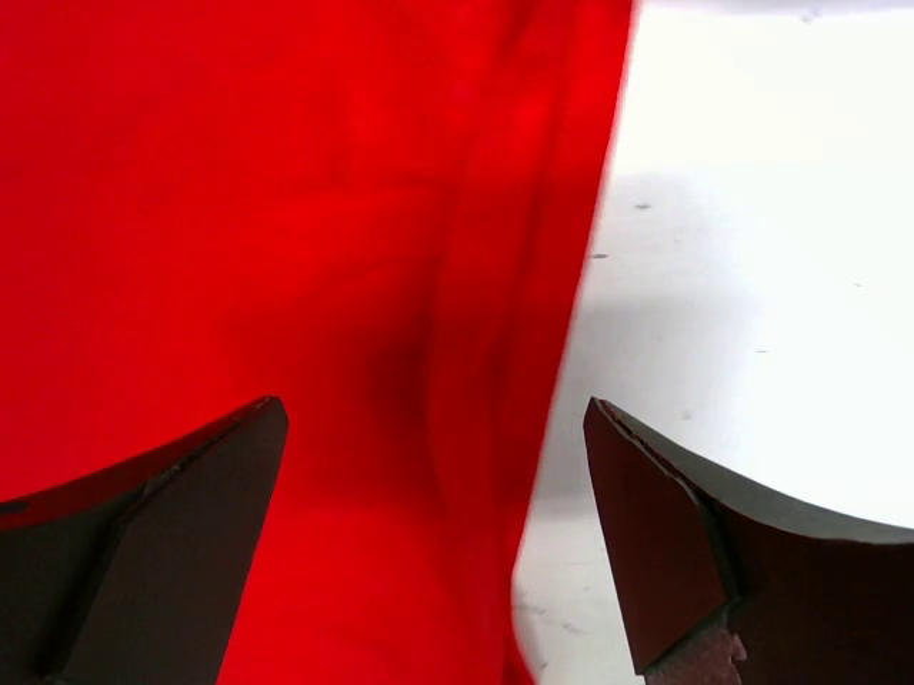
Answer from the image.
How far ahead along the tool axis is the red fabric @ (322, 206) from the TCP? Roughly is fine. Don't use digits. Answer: seventy-two millimetres
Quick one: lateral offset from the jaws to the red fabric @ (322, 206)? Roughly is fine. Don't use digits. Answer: left: thirty-nine millimetres
